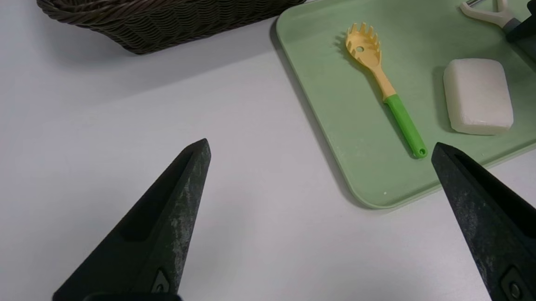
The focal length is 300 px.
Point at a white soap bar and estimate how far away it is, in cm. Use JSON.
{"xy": [476, 87], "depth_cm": 32.0}
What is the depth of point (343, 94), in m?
0.34
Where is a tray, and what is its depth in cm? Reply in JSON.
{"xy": [428, 35], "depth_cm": 37.5}
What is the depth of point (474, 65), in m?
0.33
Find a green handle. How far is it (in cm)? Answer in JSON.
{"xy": [412, 135], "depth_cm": 31.5}
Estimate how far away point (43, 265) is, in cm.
27.2
